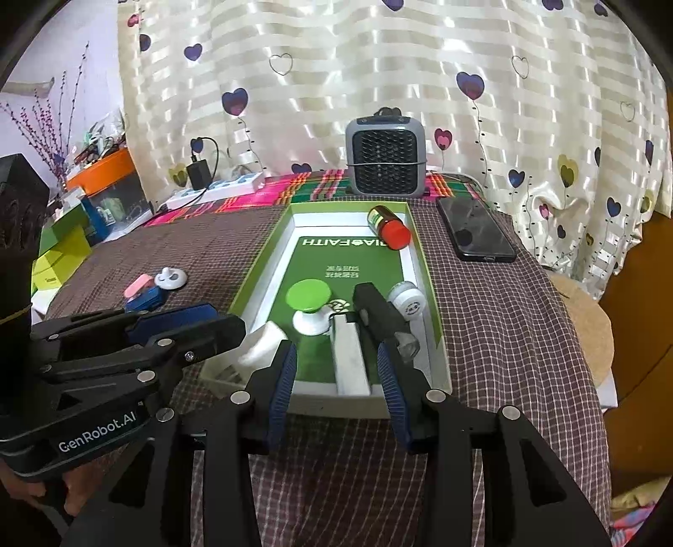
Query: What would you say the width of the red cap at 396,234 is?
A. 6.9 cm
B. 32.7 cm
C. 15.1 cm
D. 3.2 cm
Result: D. 3.2 cm
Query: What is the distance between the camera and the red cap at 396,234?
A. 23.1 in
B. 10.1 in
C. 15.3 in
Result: B. 10.1 in
